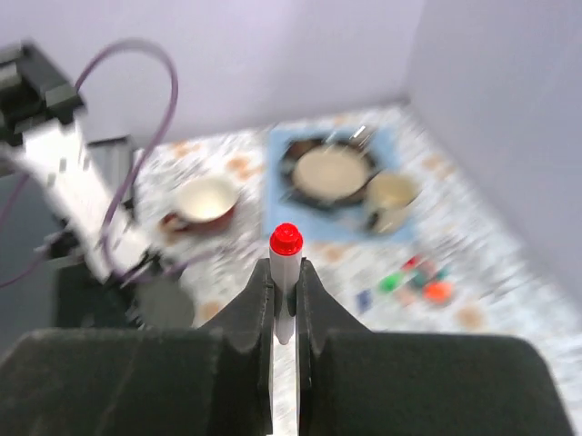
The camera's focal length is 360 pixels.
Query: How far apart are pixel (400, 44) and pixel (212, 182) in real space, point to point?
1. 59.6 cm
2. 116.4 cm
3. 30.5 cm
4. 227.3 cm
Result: 1
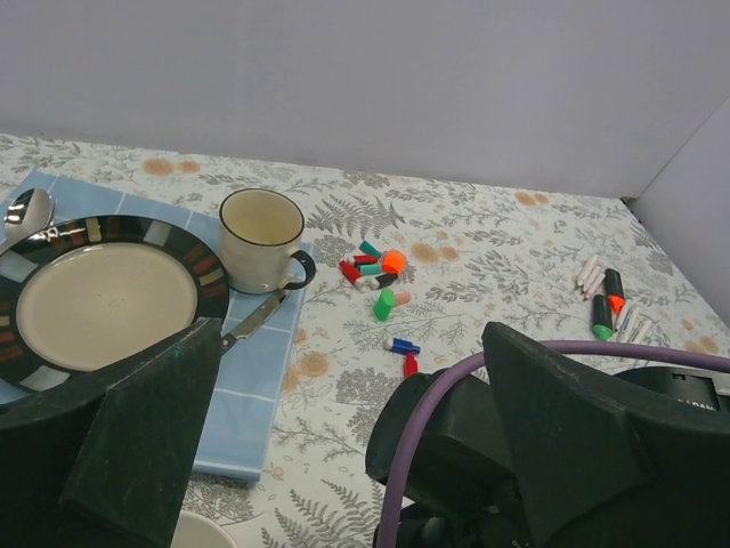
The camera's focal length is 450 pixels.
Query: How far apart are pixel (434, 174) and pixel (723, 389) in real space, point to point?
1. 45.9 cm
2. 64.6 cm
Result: 2
